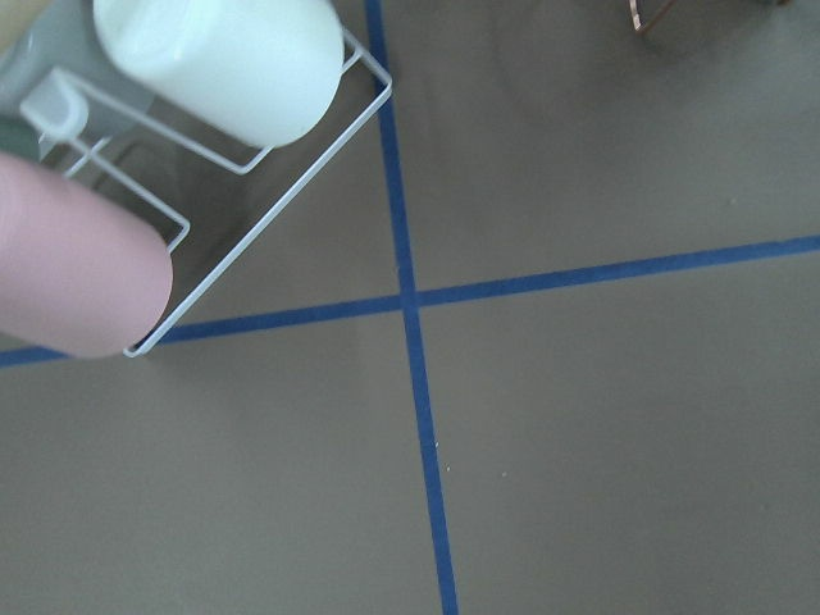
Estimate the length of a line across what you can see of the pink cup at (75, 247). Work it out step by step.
Real size ≈ 7.1 cm
Edge pixels: (41, 343), (95, 195)
Size in pixels = √((95 - 41)² + (343 - 195)²) = 158 px
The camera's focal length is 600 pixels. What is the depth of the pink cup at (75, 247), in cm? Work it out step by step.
Depth = focal length · real size / size in pixels = 600 · 7.1 / 158 = 27.0 cm
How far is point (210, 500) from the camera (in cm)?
37.1
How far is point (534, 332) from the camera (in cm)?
36.9
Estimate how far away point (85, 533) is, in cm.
37.1
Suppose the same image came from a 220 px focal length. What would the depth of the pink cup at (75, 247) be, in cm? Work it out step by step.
Depth = focal length · real size / size in pixels = 220 · 7.1 / 158 = 9.9 cm
